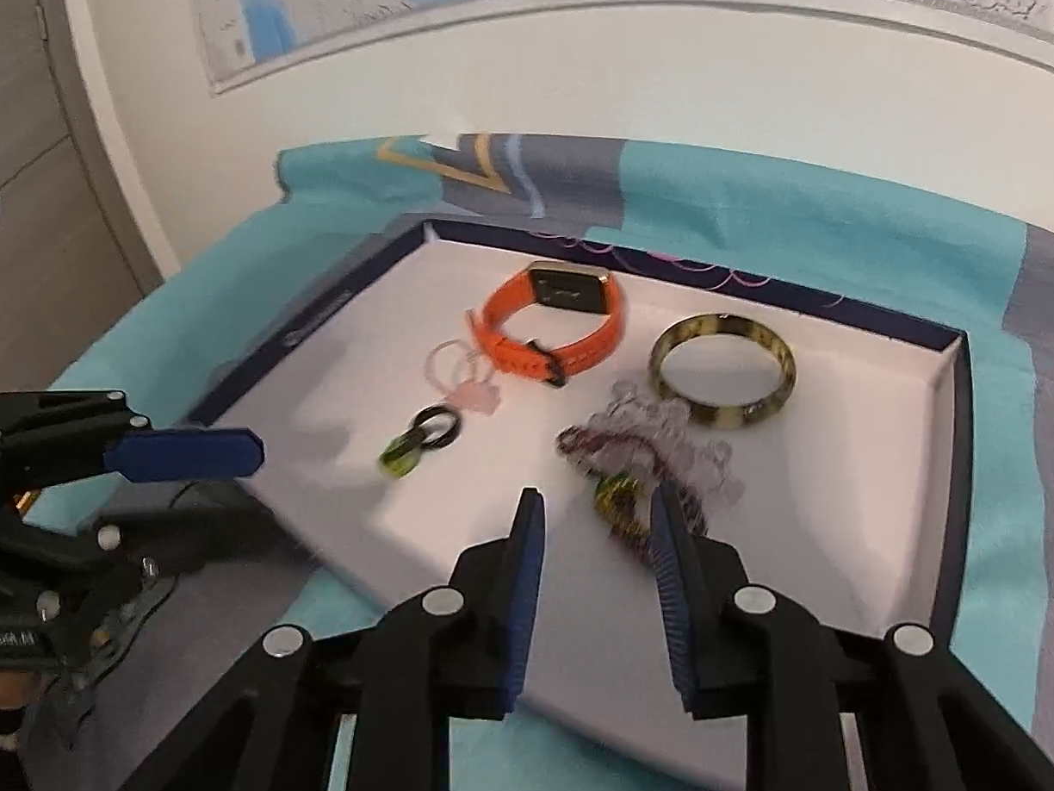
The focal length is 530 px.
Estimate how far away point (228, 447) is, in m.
0.147
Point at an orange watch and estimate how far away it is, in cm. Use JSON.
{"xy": [579, 288], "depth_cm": 25.0}
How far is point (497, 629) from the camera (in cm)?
7.5
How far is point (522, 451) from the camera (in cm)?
20.3
